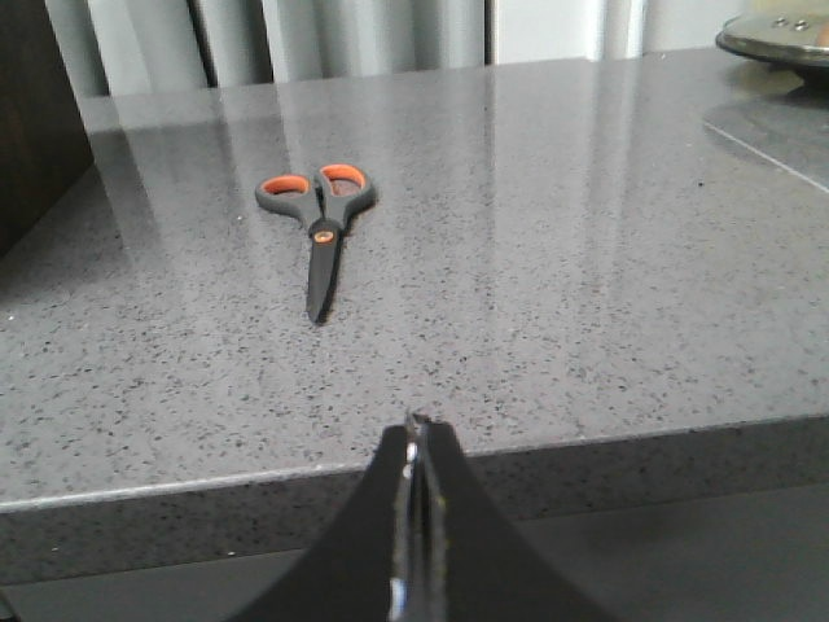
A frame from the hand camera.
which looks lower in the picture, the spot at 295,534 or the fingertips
The spot at 295,534.

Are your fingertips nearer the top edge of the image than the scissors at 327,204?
No.

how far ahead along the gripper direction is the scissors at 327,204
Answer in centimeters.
Roughly 30.5 cm.

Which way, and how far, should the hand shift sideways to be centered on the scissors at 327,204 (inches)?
Left 2.2 in.

